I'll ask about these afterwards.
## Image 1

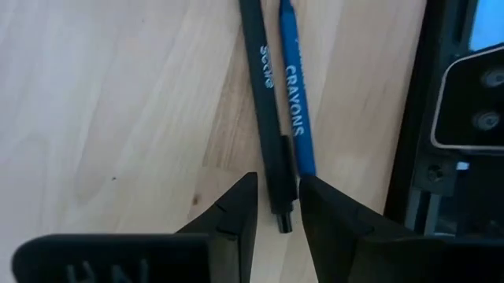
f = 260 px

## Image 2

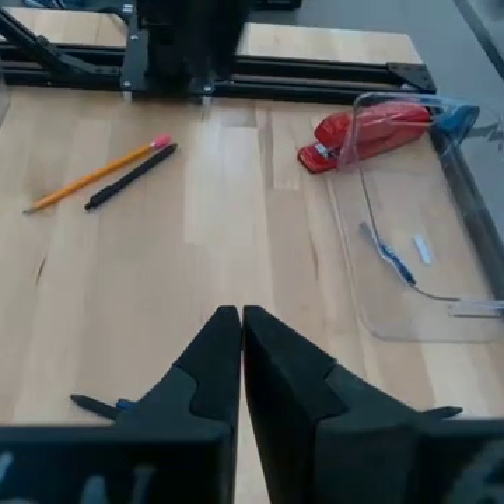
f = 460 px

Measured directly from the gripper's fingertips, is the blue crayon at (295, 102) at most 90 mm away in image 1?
yes
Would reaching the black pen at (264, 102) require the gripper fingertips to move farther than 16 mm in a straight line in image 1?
yes
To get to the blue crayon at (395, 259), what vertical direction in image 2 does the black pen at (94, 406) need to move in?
up
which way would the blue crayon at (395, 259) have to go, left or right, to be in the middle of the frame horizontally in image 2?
left
